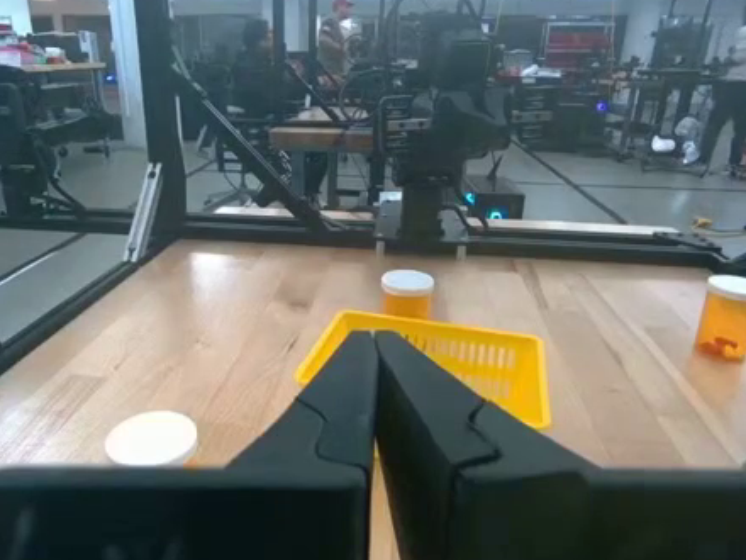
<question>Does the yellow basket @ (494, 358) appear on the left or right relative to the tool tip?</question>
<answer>Right.</answer>
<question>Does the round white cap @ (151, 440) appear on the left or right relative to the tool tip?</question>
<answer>Left.</answer>
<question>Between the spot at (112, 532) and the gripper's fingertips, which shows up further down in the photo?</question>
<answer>The spot at (112, 532).</answer>
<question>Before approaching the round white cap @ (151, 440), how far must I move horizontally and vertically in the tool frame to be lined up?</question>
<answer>Left: 9.4 cm, down: 11.8 cm.</answer>
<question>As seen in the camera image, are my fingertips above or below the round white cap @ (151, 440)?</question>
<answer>Above.</answer>
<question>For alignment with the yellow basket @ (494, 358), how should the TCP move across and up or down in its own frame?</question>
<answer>Right: 11.7 cm, down: 13.9 cm.</answer>
